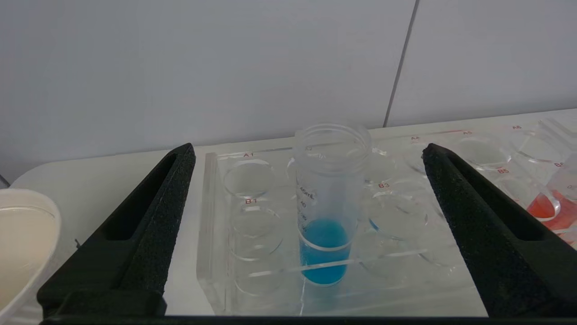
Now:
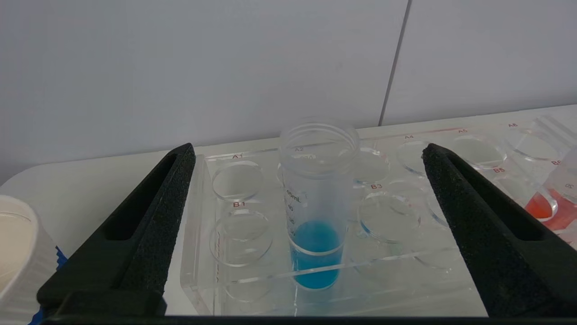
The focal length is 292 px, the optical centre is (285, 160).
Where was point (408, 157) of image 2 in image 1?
[414, 157]
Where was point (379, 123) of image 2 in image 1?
[384, 125]
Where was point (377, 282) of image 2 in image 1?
[383, 279]
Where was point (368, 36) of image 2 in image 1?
[375, 38]
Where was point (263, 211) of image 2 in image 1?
[273, 208]
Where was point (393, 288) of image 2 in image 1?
[399, 284]
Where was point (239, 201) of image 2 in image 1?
[250, 198]
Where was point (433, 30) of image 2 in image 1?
[439, 34]
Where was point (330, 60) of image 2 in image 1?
[338, 61]
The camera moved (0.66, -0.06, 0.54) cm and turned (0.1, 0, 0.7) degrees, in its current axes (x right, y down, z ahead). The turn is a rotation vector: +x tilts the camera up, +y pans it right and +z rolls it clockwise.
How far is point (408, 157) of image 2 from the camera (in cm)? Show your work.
Match in image 1: (414, 157)
Lens distortion: small
With the camera's turn undone = (414, 157) rotated by (-0.1, 0, -0.7) degrees = (414, 156)
Disparity in x = 414 - 408 = 6 px, too small to triangulate
Depth ≈ 23.8 cm
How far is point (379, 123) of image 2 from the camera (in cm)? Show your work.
Match in image 1: (384, 125)
Lens distortion: small
With the camera's turn undone = (384, 125) rotated by (-0.1, 0, -0.7) degrees = (384, 124)
Disparity in x = 384 - 379 = 5 px, too small to triangulate
Depth ≈ 32.7 cm
